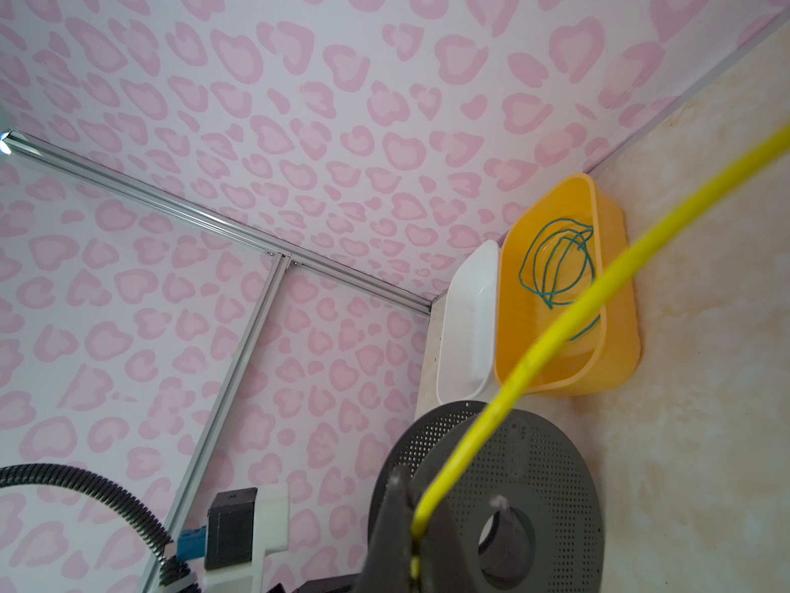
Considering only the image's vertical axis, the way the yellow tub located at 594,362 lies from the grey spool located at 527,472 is up.
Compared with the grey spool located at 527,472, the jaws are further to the left in the image.
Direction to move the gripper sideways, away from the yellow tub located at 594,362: left.
